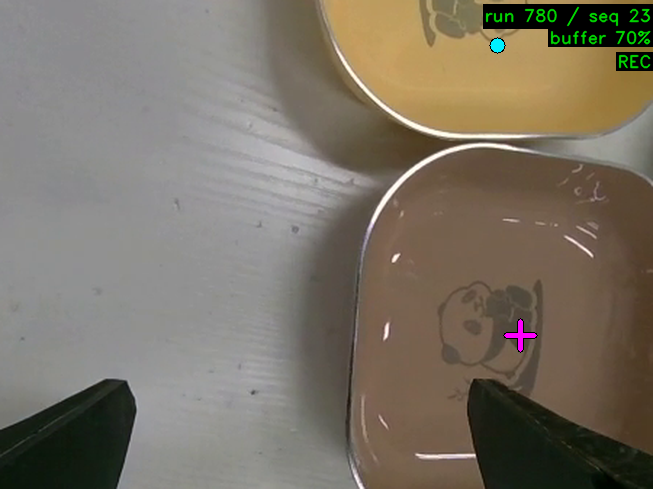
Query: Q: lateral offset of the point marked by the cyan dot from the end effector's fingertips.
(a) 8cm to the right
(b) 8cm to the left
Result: (a)
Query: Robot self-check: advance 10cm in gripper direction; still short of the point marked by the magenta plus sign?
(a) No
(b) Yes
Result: (a)
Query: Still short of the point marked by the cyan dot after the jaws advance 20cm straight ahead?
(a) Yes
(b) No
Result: (b)
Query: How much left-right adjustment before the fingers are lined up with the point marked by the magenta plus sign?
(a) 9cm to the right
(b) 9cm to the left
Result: (a)
